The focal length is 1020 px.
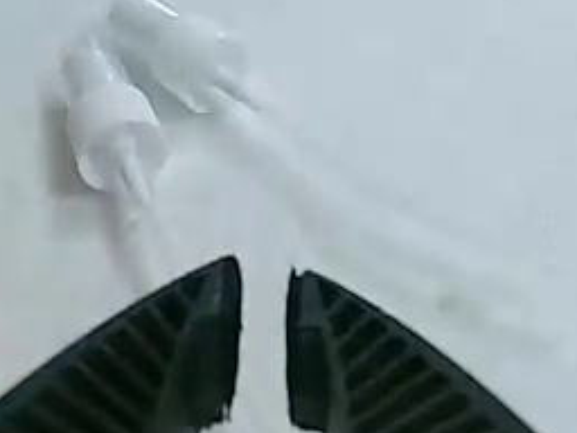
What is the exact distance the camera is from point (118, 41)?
319mm

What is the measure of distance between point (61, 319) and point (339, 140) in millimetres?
95

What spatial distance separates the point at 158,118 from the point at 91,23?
0.052 metres

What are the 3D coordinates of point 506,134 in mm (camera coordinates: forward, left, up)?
(303, -64, 24)

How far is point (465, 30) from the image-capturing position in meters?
0.330

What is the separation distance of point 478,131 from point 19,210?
0.135 meters

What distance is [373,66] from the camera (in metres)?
0.320

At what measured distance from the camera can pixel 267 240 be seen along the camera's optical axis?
278 mm

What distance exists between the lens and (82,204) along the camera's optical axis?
287mm

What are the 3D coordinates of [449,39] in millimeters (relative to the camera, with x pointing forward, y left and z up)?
(327, -52, 57)

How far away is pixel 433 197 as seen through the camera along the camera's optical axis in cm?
28.9

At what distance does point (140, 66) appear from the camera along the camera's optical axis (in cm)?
31.4

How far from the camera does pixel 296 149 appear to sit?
11.75 inches

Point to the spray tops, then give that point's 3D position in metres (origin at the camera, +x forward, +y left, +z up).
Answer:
(113,127), at (0.275, 0.047, 0.024)

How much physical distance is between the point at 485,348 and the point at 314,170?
0.071m
